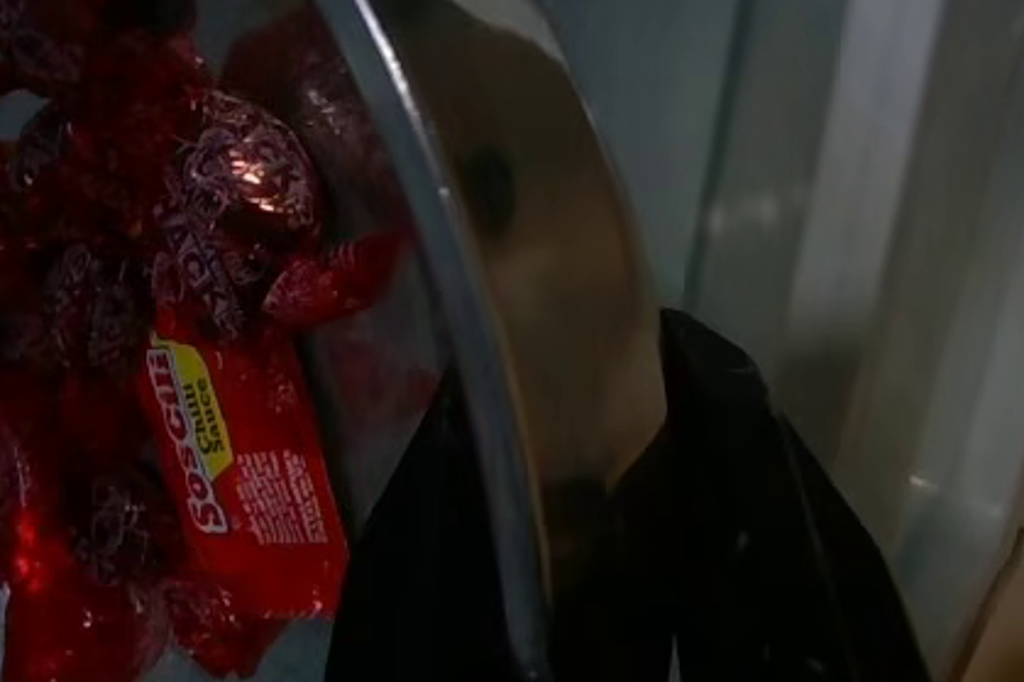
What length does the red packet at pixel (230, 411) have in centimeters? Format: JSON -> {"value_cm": 4.3}
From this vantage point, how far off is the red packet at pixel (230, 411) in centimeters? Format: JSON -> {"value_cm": 13.9}
